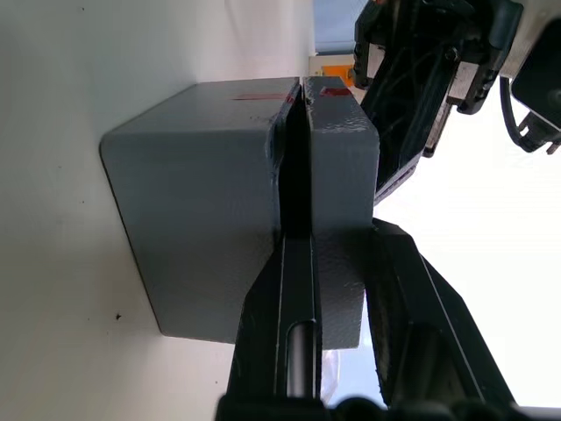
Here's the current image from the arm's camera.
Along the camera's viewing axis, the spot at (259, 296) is 7 cm out.
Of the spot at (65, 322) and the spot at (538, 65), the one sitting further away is the spot at (538, 65).
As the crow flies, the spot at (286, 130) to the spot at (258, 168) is 3 cm.
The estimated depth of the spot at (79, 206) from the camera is 7 cm.
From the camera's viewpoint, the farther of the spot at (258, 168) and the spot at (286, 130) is the spot at (286, 130).
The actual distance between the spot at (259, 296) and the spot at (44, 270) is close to 4 cm.
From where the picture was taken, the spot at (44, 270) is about 7 cm away.
